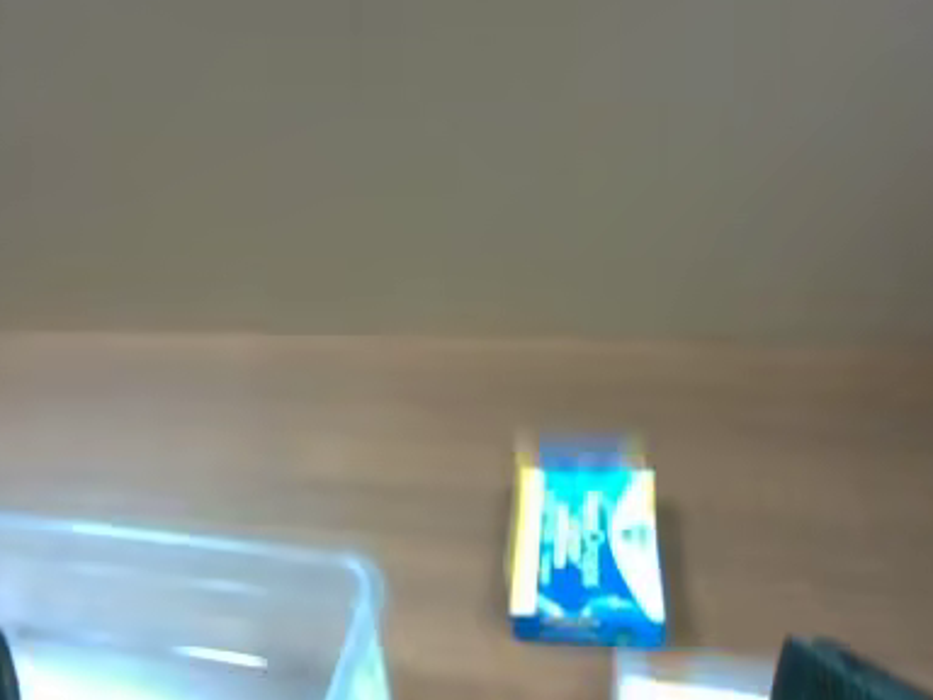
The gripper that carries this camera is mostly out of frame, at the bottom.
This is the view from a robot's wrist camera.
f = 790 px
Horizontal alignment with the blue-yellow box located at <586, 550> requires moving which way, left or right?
Right, no doubt.
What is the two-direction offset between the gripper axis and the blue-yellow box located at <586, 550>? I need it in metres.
It's 0.098 metres right and 0.210 metres down in the gripper's frame.
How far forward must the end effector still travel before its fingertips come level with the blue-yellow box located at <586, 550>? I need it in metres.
It's 0.307 metres.
